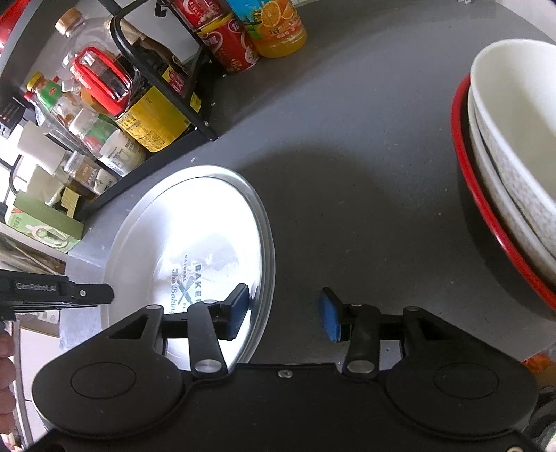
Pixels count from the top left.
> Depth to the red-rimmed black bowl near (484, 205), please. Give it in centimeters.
7.5 centimeters
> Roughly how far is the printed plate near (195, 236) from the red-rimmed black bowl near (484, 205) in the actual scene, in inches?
7.5 inches
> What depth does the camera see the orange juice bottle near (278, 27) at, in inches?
10.4 inches
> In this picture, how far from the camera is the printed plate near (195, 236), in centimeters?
19.7 centimeters
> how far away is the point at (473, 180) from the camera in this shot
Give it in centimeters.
8.0 centimeters
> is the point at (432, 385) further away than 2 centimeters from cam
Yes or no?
yes
